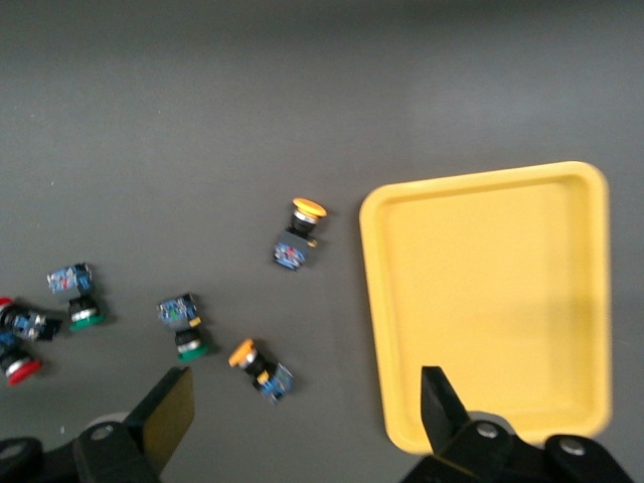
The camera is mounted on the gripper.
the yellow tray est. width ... 268 mm
